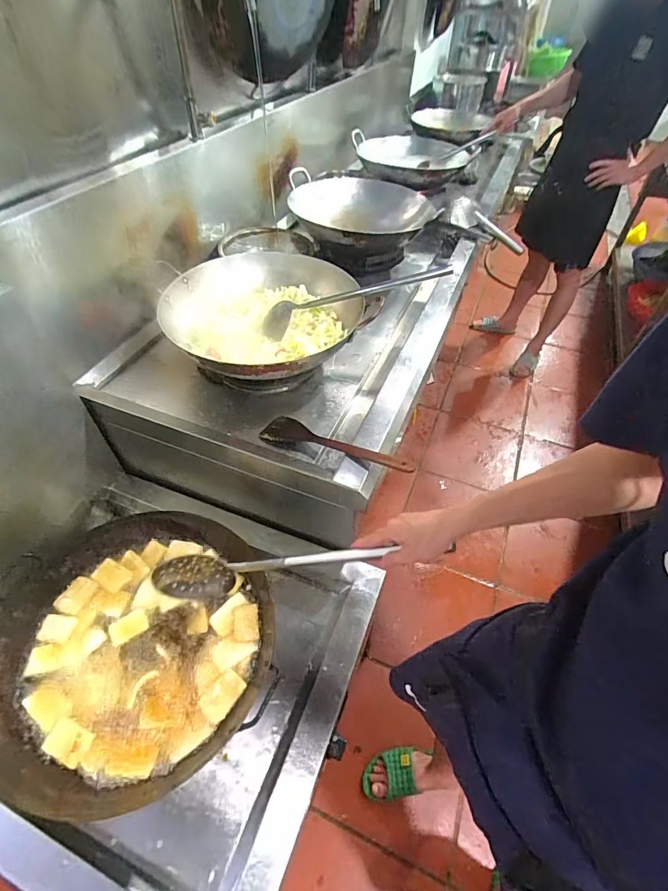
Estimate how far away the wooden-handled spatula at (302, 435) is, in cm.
87.8
